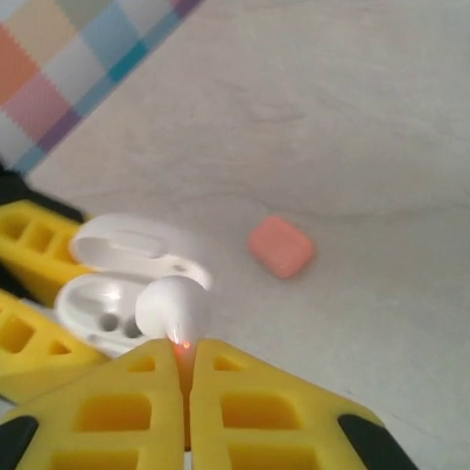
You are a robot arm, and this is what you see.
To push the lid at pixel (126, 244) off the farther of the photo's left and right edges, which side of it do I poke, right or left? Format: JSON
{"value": "left"}
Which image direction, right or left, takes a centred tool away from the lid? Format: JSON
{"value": "right"}
